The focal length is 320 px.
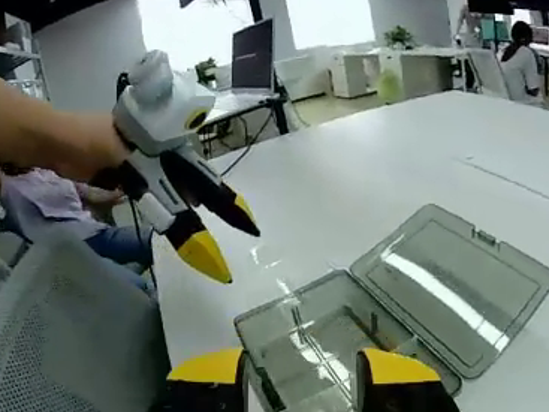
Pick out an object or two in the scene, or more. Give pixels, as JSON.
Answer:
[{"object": "box", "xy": [350, 355]}]

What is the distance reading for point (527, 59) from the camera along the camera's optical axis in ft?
4.792

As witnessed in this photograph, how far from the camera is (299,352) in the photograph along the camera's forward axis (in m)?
0.272

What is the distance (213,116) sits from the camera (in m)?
0.869

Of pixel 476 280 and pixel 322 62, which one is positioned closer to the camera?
pixel 476 280

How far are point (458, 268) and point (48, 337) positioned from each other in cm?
37.2

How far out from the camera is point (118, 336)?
285 millimetres

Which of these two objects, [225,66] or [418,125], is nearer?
[418,125]

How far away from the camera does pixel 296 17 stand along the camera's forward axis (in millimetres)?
4130

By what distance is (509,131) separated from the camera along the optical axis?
25.03 inches

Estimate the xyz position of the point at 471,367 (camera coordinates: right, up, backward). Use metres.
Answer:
(0.142, -0.118, -0.174)

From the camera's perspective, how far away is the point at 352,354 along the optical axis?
25.7 centimetres

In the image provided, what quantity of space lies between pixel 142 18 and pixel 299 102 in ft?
8.867

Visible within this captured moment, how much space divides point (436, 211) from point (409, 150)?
37.8cm

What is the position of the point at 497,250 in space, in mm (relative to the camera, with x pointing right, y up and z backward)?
(199, -40, -230)

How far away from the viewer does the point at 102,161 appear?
25.1 centimetres

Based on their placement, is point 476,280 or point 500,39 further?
point 500,39

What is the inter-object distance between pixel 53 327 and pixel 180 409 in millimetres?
242
